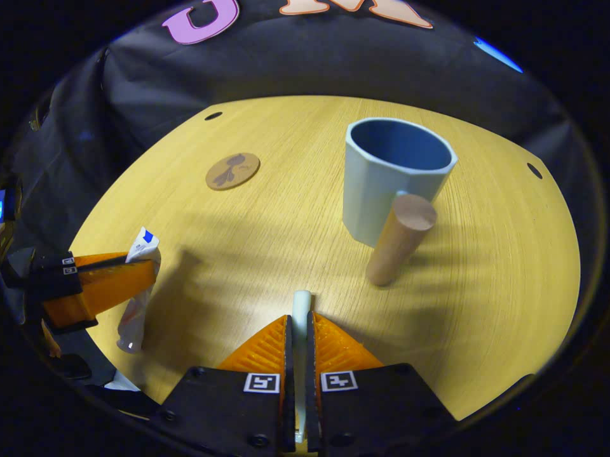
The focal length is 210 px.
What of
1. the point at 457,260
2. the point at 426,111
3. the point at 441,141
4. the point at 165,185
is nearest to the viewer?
the point at 441,141

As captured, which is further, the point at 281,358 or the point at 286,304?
the point at 286,304

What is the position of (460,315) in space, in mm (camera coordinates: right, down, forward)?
(142, 88, 127)

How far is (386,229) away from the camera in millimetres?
98

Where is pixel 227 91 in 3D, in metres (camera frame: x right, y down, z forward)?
(-0.225, -0.471, 0.442)

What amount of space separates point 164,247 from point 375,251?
0.239 metres

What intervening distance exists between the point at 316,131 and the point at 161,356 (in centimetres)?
42.5

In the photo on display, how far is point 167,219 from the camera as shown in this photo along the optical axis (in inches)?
9.43

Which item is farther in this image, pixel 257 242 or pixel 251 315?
pixel 257 242

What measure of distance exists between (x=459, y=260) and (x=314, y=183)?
19.0cm

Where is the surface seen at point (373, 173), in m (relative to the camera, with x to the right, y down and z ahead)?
(0.041, -0.037, 0.113)

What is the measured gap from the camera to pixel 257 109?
0.425 m

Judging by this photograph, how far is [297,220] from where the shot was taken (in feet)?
0.686

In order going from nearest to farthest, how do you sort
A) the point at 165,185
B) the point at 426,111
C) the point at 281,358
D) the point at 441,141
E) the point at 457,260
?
the point at 281,358 → the point at 441,141 → the point at 457,260 → the point at 165,185 → the point at 426,111

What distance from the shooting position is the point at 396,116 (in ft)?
1.091

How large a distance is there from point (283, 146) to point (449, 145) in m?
0.246

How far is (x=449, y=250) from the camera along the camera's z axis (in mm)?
165

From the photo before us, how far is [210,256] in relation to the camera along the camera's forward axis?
0.646ft

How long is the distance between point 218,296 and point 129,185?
0.405 m

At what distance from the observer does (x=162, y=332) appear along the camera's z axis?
0.488ft

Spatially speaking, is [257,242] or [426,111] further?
[426,111]

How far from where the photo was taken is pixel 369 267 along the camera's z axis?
0.463ft

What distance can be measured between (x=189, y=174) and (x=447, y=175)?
34.6cm
